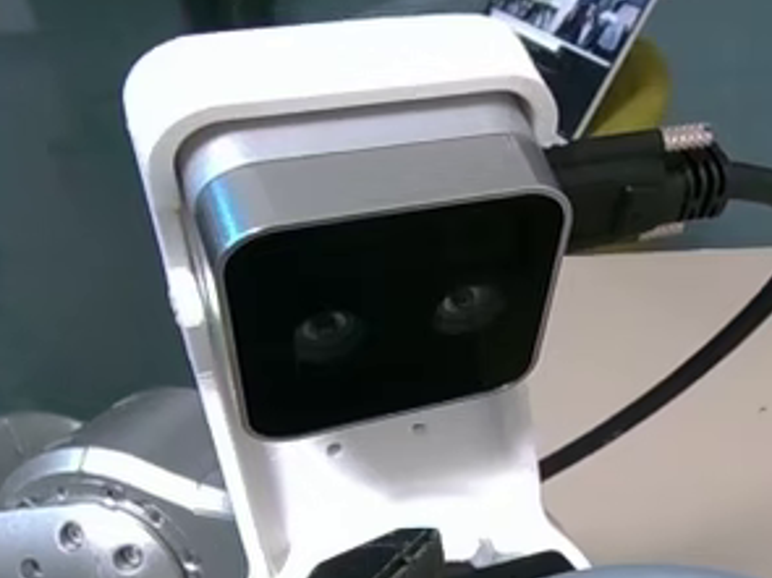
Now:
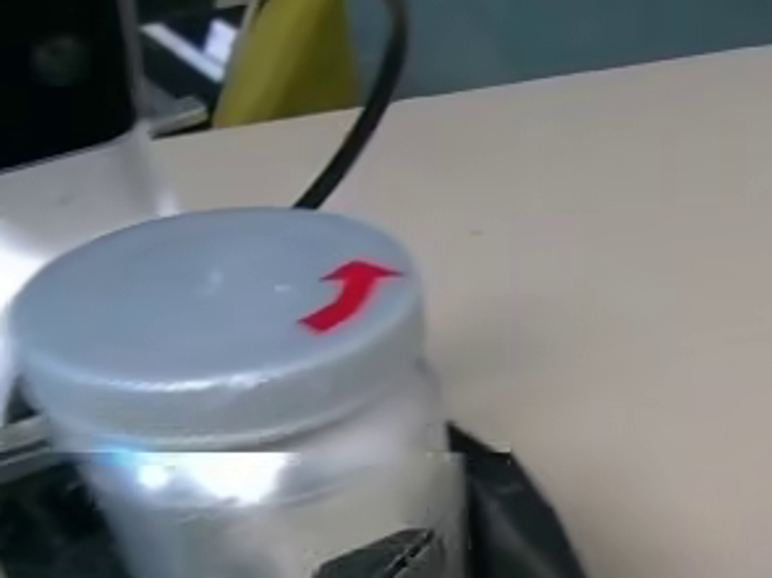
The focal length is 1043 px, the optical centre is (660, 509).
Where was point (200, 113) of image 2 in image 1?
hidden
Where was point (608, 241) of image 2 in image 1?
out of view
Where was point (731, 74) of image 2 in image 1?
out of view
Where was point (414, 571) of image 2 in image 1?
on the gripper
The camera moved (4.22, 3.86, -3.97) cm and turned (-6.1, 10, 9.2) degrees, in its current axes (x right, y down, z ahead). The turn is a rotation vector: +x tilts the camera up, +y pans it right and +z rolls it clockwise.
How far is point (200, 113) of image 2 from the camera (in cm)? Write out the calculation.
Same point in image 1: hidden, so can't triangulate
Depth ≈ 68.4 cm
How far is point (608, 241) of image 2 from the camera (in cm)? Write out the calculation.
Same point in image 1: out of view, so can't triangulate
Depth ≈ 55.1 cm
